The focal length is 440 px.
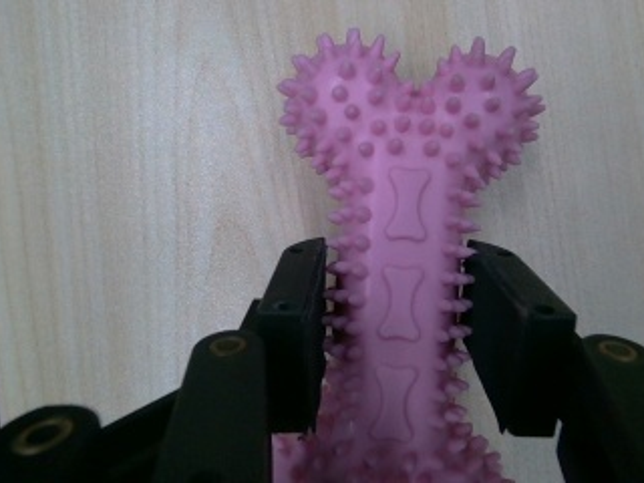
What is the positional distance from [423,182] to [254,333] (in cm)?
3.9

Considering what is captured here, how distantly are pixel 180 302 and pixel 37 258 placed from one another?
0.138 ft

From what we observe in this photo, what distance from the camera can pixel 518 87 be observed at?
3.06 inches

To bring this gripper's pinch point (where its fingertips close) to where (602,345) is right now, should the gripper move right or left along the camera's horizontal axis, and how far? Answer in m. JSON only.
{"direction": "right", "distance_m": 0.027}

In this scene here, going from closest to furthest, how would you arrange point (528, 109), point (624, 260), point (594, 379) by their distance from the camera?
point (594, 379), point (528, 109), point (624, 260)

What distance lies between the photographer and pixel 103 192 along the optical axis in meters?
0.125

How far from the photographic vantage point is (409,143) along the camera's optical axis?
0.078 metres

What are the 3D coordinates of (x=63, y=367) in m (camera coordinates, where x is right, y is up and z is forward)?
(-0.071, -0.035, 0.125)

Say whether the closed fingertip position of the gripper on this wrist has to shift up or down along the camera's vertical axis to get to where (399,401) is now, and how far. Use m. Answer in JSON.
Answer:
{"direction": "down", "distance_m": 0.021}

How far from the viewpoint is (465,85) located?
78 millimetres

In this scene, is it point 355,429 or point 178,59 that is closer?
point 355,429

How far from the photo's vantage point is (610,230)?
0.114 meters

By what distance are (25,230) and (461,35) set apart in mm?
133

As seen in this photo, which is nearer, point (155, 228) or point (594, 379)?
point (594, 379)

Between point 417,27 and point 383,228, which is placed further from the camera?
point 417,27

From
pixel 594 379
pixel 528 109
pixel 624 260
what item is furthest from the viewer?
pixel 624 260

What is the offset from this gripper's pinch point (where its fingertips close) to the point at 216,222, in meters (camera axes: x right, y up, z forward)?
(-0.045, 0.012, 0.011)

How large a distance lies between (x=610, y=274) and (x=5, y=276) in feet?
0.549

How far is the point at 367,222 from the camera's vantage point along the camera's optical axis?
3.08 inches

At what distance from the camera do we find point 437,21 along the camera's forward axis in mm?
120

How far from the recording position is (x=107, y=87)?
0.126 m

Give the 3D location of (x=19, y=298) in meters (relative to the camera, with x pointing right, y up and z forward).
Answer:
(-0.084, -0.016, 0.127)

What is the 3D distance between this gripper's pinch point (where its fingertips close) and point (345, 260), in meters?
0.034

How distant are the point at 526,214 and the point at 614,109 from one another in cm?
3.8

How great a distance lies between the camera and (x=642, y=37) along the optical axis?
0.115 meters

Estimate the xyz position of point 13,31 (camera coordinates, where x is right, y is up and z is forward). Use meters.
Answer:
(-0.087, 0.059, 0.129)

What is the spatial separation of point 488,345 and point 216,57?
10.3 cm
